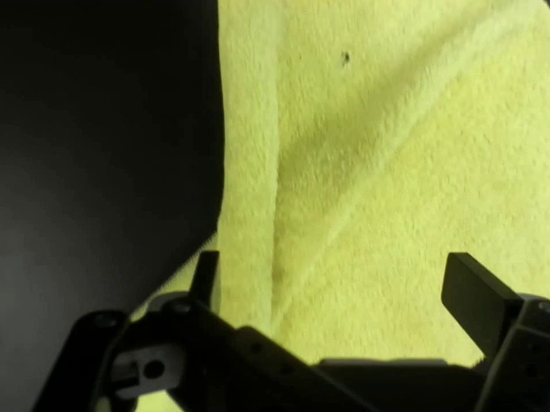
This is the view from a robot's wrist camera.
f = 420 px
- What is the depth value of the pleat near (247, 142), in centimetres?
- ~20.7 centimeters
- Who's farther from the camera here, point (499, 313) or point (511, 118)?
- Point (511, 118)
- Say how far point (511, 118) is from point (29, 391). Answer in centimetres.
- ~31.8 centimeters
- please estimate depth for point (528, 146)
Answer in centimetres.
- ~24.2 centimeters
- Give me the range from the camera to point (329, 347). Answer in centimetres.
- ~24.9 centimeters
